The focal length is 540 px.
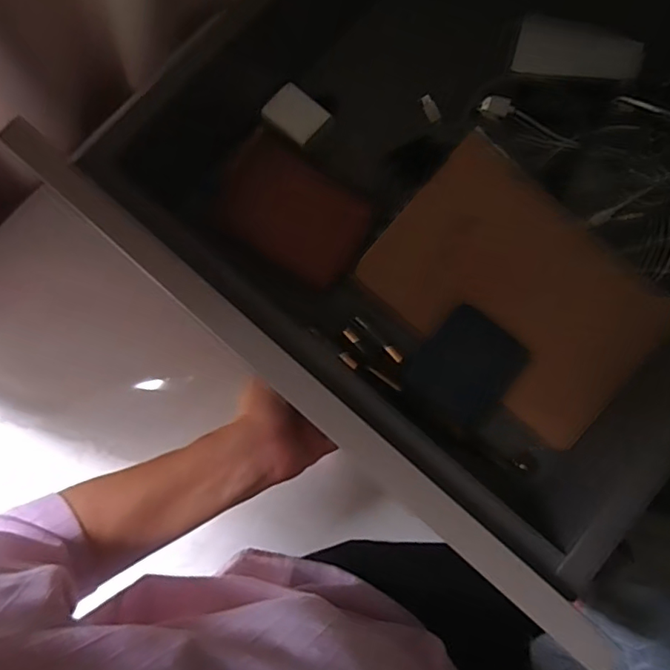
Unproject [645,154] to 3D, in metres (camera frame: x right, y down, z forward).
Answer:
(0.236, -0.137, 0.404)

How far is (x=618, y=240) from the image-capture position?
1.342 feet

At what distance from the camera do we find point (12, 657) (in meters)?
0.180

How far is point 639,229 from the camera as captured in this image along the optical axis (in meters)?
0.408

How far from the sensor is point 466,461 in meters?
0.390

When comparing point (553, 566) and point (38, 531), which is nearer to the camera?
point (553, 566)

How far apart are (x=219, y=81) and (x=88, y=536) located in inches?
12.28

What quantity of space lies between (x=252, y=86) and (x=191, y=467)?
280 millimetres

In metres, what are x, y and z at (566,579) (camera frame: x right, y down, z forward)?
(0.123, 0.130, 0.287)

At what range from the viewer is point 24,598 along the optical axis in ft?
0.728

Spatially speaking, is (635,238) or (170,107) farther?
(635,238)

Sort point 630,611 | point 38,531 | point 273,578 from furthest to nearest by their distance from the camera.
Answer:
point 273,578 > point 630,611 > point 38,531

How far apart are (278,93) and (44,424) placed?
1.485ft

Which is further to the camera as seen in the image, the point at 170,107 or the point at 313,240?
the point at 313,240

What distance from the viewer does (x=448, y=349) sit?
40.0 cm

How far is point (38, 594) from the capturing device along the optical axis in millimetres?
227

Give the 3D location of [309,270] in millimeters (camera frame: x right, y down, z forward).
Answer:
(-19, -49, 414)

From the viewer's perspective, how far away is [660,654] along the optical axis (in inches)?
15.08

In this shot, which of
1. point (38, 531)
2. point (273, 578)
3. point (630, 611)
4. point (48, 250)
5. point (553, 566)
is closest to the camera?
point (553, 566)

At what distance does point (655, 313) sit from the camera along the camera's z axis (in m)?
0.390

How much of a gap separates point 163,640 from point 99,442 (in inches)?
17.39

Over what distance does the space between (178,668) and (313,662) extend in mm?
66

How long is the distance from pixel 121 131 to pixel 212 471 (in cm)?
23.4
